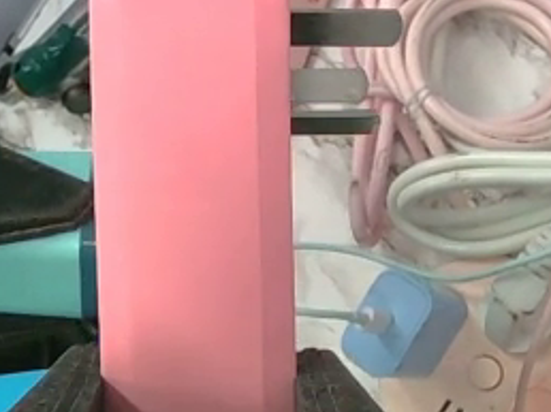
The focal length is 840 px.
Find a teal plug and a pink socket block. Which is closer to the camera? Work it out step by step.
Teal plug: at (35, 276), depth ≈ 19.1 cm
Pink socket block: at (186, 9), depth ≈ 12.4 cm
Compare the depths: 12.4 < 19.1
Closer: pink socket block
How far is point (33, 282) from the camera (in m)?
0.192
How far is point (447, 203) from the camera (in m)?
0.375
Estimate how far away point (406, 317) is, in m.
0.332
